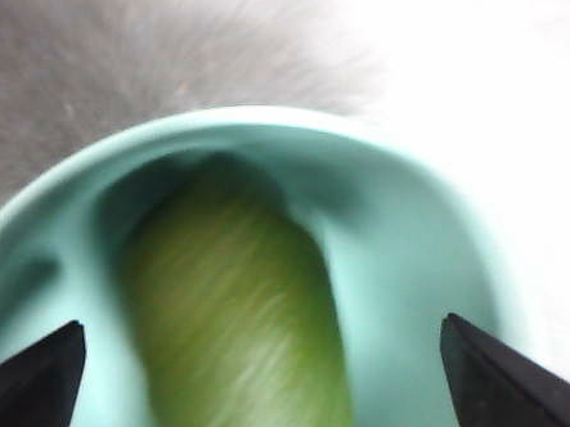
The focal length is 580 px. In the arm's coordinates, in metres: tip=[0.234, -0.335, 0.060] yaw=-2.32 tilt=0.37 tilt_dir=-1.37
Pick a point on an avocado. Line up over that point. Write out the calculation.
Avocado: pixel (237, 340)
Where the gripper would land: (270, 333)
Error right in the picture ≈ -0.007 m
Error up in the picture ≈ -0.001 m
Picture right, in the arm's axes = (cos(yaw), sin(yaw)) = (cos(-2.32), sin(-2.32)) = (-0.681, -0.732)
Picture up, in the arm's axes = (-sin(yaw), cos(yaw)) = (0.732, -0.681)
Move = error right × picture right + error up × picture up = -0.007 × (-0.681, -0.732) + (-0.001) × (0.732, -0.681) = (0.004, 0.006) m
New position = tip + move = (0.234, -0.335) + (0.004, 0.006) = (0.238, -0.329) m
Distance to move = √(0.004² + 0.006²) = 0.007 m
Lined up before moving (within 0.02 m)? 0.007 < 0.02, so yes
